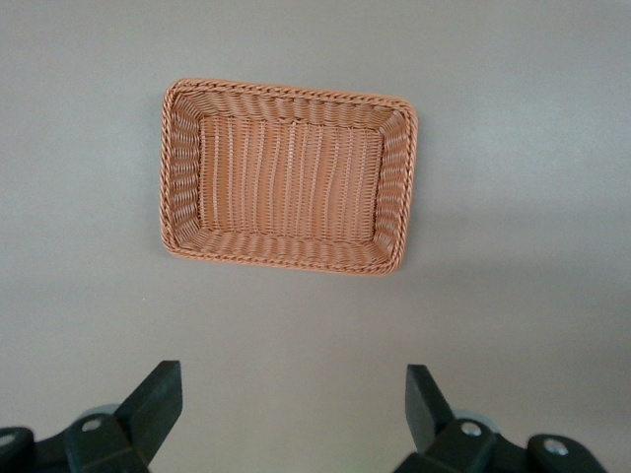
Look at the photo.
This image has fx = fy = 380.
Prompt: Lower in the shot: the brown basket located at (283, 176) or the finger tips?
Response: In the shot, the finger tips appear lower than the brown basket located at (283, 176).

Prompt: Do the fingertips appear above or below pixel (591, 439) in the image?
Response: The fingertips appear above pixel (591, 439) in the image.

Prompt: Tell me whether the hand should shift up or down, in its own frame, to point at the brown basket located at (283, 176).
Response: Move up.

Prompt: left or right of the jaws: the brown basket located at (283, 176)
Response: Should be left.

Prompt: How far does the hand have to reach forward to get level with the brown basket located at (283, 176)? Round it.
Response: Estimated 42 centimetres.

